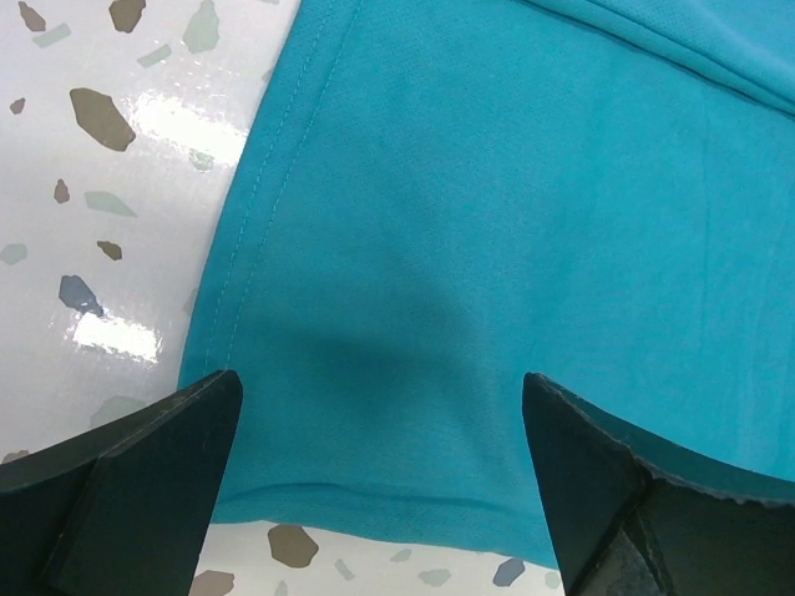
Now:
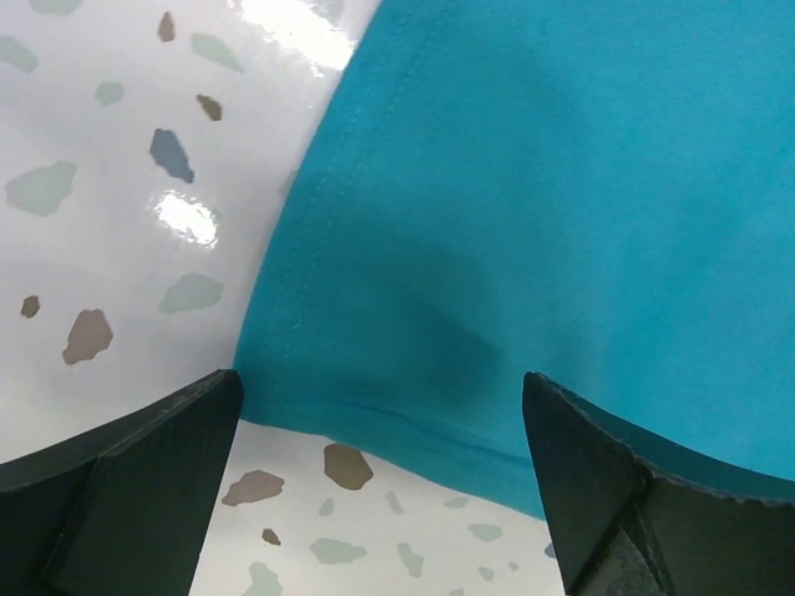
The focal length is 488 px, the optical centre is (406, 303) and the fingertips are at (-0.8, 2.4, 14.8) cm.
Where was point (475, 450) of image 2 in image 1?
[405, 501]
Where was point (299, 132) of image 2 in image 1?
[194, 256]
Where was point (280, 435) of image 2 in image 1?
[224, 531]
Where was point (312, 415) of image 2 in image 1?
[252, 504]
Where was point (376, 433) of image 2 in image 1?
[313, 505]
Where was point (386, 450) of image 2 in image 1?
[326, 520]
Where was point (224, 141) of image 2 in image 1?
[127, 276]
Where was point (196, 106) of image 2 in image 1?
[97, 251]
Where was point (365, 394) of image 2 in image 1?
[296, 472]
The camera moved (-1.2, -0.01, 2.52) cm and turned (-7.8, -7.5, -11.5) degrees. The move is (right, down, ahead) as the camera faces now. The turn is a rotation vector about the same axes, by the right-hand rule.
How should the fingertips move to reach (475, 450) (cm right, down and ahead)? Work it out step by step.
Same point in image 1: (405, 501)
Lens distortion: small
Corrected for the turn = (405, 501) rotated by (7.8, 7.5, 11.5) degrees = (436, 430)
Parallax in x = 436 - 475 = -39 px
Pixels from centre = 436 - 406 = 30 px
Depth = (focal length * move right - pixels from centre * move ahead) / parallax = (488 * (-1.2) - 30 * 2.52) / (-39) = (-585.6 - 75.6) / (-39) = -661.2 / (-39) = 17.0 cm
Right of the camera = (x - centre x) * depth / focal length = (475 - 406) * 17.0 / 488 = 2.4 cm
Down from the camera = (y - centre y) * depth / focal length = (450 - 303) * 17.0 / 488 = 5.1 cm
Offset = (right, down, depth) - fingertips = (2.4, 5.1, 17.0) - (-0.8, 2.4, 14.8) = (3.2, 2.7, 2.2) cm
Between the fingers? no
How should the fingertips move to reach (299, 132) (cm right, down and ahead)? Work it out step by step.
Same point in image 1: (194, 256)
Lens distortion: small
Corrected for the turn = (194, 256) rotated by (7.8, 7.5, 11.5) degrees = (281, 157)
Parallax in y = 157 - 132 = 25 px
Pixels from centre = 157 - 303 = -146 px
Depth = (focal length * move down - pixels from centre * move ahead) / parallax = (488 * (-0.01) - (-146) * 2.52) / 25 = (-4.88 - (-367.92)) / 25 = 363.04 / 25 = 14.5 cm
Right of the camera = (x - centre x) * depth / focal length = (299 - 406) * 14.5 / 488 = -3.2 cm
Down from the camera = (y - centre y) * depth / focal length = (132 - 303) * 14.5 / 488 = -5.1 cm
Offset = (right, down, depth) - fingertips = (-3.2, -5.1, 14.5) - (-0.8, 2.4, 14.8) = (-2.4, -7.5, -0.3) cm
Between the fingers? no
